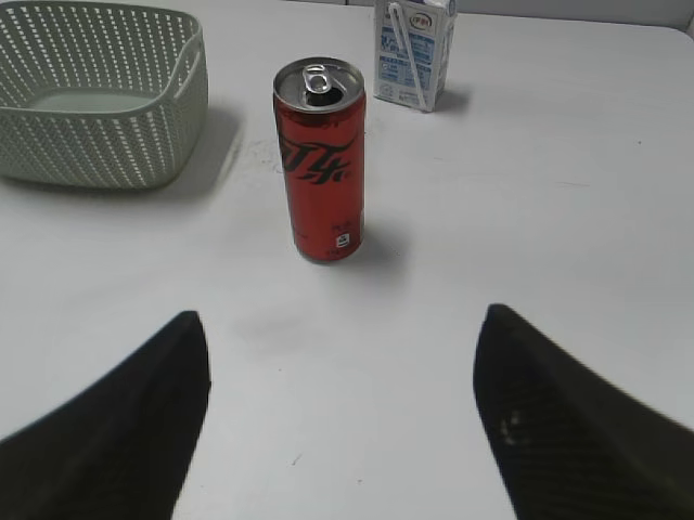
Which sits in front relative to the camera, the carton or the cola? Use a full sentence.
When the carton and the cola are compared by distance to the camera, the closer is the cola.
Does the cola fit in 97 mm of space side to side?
yes
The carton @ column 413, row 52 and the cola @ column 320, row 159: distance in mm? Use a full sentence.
The cola lies at a distance from the carton of about 215 mm.
